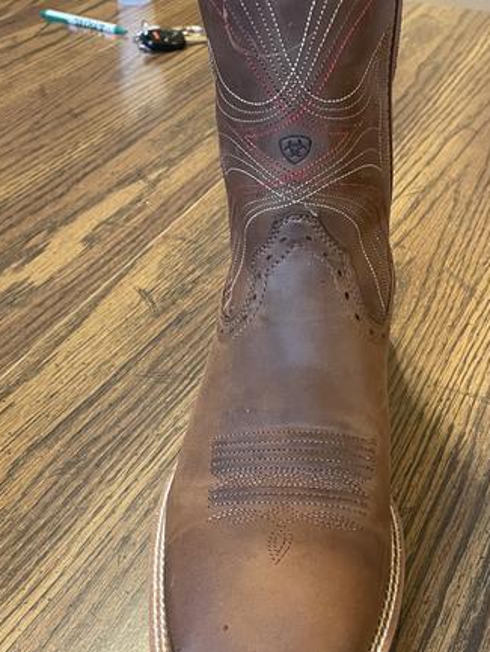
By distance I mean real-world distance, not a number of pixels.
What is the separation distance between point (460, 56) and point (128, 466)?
75 centimetres

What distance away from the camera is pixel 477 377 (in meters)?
0.62

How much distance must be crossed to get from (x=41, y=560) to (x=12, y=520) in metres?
0.04

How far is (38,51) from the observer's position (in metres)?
1.14

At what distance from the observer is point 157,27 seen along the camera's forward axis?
3.87 feet

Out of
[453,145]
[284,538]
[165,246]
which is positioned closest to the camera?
[284,538]

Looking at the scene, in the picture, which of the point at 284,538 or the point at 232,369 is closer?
the point at 284,538

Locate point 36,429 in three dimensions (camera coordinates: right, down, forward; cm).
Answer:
(-13, 7, 59)

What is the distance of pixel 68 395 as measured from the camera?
0.62 meters

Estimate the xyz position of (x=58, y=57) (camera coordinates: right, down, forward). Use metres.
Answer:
(-0.22, -0.32, 1.12)

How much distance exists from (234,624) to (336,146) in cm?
29

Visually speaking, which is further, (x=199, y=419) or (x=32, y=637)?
(x=199, y=419)

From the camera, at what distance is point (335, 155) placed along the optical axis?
56 centimetres

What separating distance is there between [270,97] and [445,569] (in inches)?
11.2

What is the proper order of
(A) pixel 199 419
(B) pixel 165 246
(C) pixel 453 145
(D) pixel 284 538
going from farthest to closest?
(C) pixel 453 145 > (B) pixel 165 246 > (A) pixel 199 419 > (D) pixel 284 538

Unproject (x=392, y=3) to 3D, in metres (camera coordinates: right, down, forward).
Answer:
(0.09, -0.20, 0.57)

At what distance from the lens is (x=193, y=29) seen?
1.18m

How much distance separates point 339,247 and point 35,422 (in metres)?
0.22

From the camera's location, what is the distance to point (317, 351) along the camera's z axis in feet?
1.80

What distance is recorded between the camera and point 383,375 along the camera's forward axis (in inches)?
22.5

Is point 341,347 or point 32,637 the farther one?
point 341,347

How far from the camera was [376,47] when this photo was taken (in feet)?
1.85

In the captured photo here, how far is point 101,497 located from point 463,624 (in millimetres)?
213
